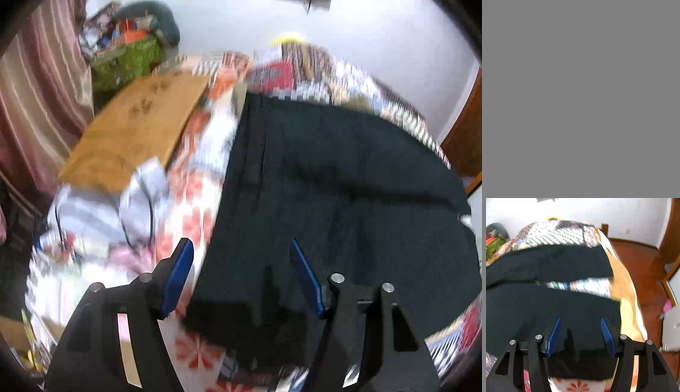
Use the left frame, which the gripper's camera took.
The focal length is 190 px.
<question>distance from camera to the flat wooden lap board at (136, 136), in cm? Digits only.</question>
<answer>37.7</answer>
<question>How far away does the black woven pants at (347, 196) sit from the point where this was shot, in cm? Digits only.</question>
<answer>19.6</answer>
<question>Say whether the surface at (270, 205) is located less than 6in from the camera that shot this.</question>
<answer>No.</answer>
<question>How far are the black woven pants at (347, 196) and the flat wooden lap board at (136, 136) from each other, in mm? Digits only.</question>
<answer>443</answer>
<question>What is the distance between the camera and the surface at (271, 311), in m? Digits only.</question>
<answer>0.137</answer>
